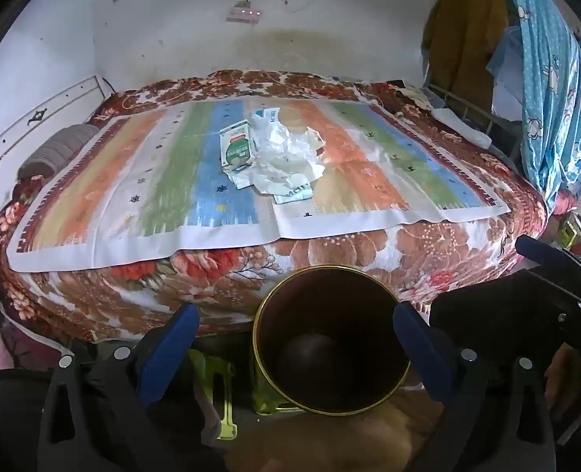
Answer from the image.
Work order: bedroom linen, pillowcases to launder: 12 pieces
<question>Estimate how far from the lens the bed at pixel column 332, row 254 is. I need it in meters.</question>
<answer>0.39 m.</answer>
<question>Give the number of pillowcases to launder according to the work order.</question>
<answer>12 pieces</answer>
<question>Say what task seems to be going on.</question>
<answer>Possibly clearing rubbish off a bed.</answer>
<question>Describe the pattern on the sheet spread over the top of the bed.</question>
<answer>It has wide stripes in orange, green, blue and pale tones, with a white border.</answer>
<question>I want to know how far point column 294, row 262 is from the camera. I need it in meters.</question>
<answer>0.39 m.</answer>
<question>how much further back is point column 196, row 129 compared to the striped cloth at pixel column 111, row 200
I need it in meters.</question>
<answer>0.26 m.</answer>
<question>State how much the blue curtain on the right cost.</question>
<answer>Can't tell from the photo.</answer>
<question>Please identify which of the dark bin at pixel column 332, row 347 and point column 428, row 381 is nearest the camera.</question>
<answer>Point column 428, row 381.</answer>
